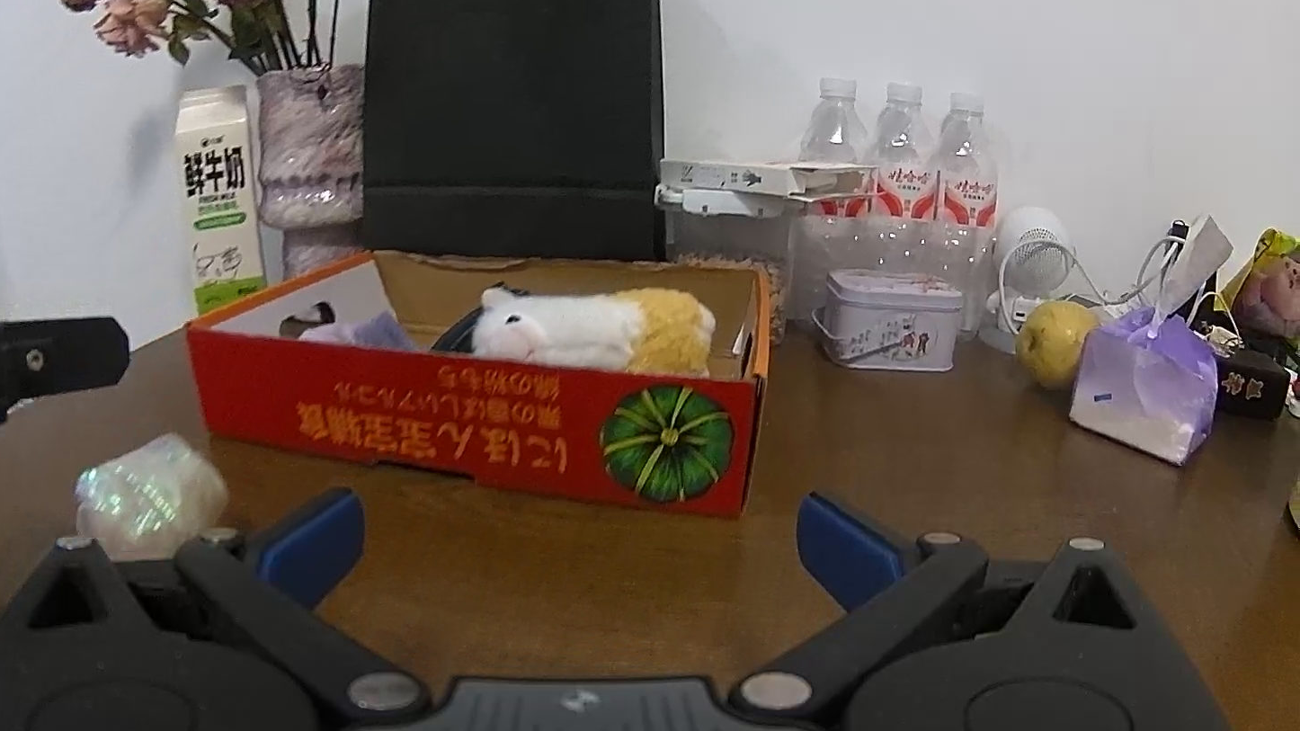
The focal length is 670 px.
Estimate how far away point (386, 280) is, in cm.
56.8
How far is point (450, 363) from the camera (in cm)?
31.0
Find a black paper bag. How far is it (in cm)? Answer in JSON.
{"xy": [513, 72], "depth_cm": 50.7}
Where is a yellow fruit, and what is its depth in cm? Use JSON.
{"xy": [1053, 335], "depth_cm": 41.1}
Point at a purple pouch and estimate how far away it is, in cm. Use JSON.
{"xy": [1147, 393], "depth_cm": 32.3}
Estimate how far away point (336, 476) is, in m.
0.338
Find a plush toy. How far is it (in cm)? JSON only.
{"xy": [653, 332], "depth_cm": 31.7}
